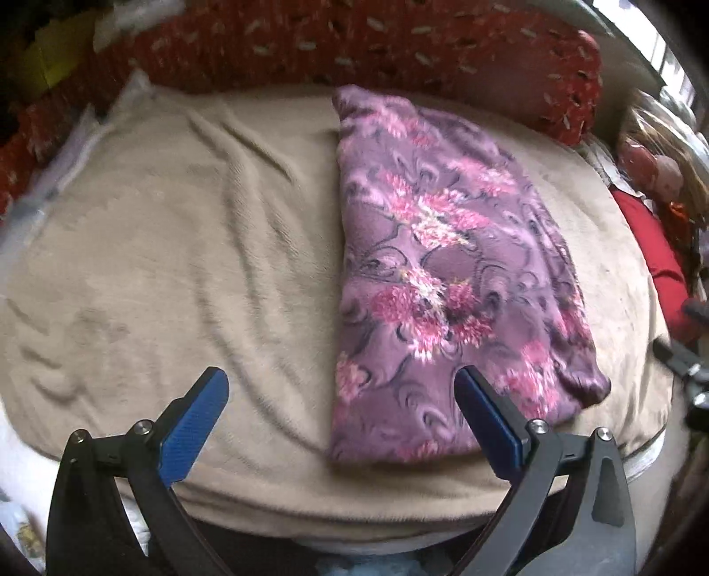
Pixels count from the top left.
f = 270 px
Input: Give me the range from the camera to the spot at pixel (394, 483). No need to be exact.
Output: 0.14 metres
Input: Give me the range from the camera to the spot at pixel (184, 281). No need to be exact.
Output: 0.18 metres
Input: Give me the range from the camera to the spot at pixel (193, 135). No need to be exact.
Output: 0.25 metres
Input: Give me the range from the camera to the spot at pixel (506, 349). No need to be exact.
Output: 0.15 metres
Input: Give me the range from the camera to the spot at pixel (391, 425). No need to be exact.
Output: 0.13 metres
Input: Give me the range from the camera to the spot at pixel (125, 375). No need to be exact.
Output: 0.15 metres
